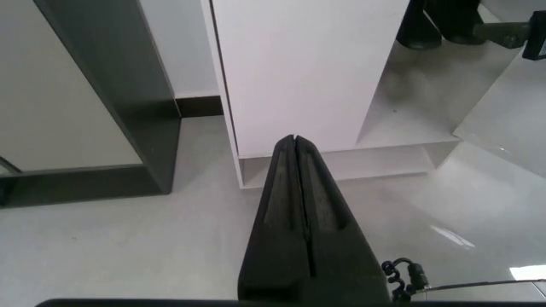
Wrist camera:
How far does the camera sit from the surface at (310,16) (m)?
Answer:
0.289
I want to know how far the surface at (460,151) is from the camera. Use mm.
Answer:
626
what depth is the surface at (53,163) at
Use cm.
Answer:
43.8
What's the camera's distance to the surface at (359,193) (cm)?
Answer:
56.8
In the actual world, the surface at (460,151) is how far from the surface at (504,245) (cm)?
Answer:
21.1
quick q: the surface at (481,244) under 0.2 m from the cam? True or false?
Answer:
False.
